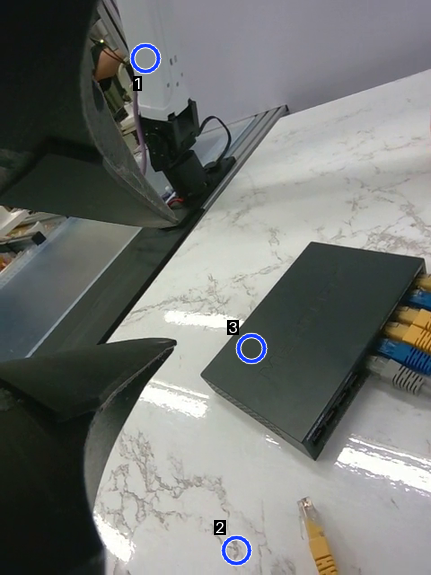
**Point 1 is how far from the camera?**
0.439 m.

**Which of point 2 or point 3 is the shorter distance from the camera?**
Point 2.

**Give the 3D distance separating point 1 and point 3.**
0.393 m.

